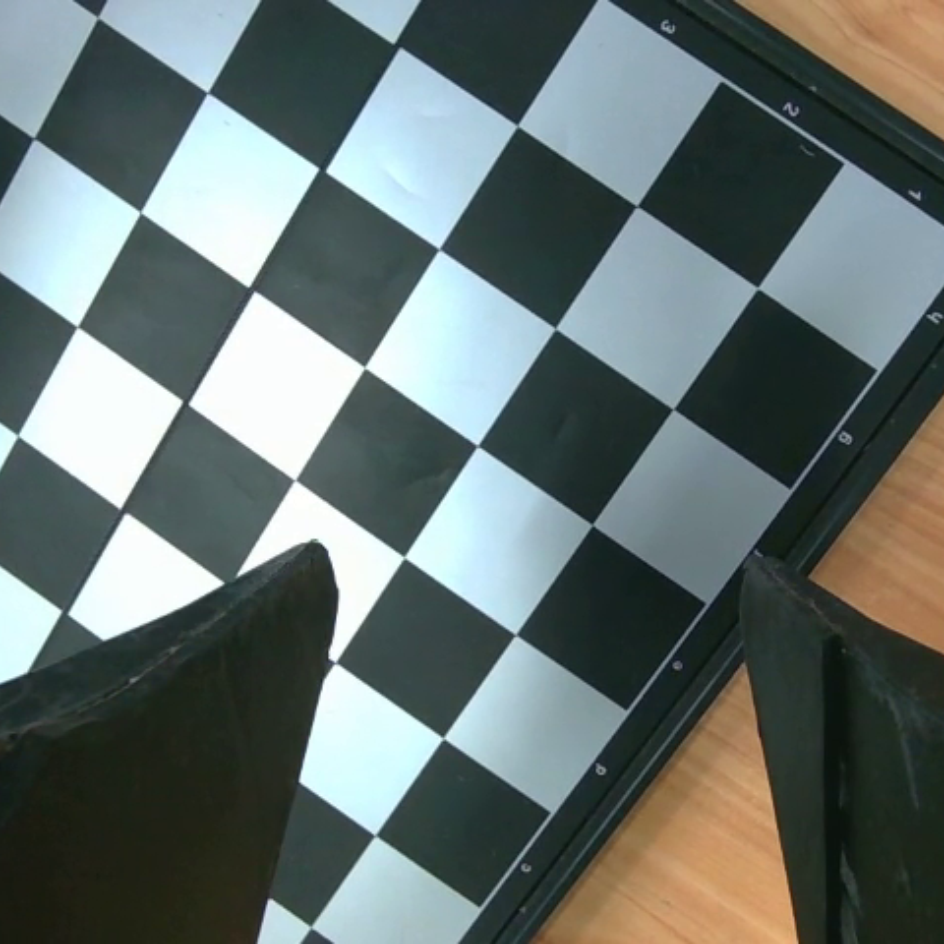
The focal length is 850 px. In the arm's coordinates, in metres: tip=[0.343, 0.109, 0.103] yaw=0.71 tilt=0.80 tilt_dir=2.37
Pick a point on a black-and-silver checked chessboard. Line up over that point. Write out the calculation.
Black-and-silver checked chessboard: pixel (492, 290)
Where the gripper would land: (570, 518)
Offset right in the image ≈ -0.019 m
Offset up in the image ≈ 0.057 m
Image right, in the arm's axes = (cos(yaw), sin(yaw)) = (cos(0.71), sin(0.71)) = (0.758, 0.652)
Image up, in the arm's axes = (-sin(yaw), cos(yaw)) = (-0.652, 0.758)
Move = offset right × image right + offset up × image up = -0.019 × (0.758, 0.652) + 0.057 × (-0.652, 0.758) = (-0.052, 0.031) m
Target = tip + move = (0.343, 0.109) + (-0.052, 0.031) = (0.291, 0.140) m
Length of the move = √((-0.052)² + 0.031²) = 0.061 m
Lined up already (within 0.02 m)? 0.061 ≥ 0.02, so no
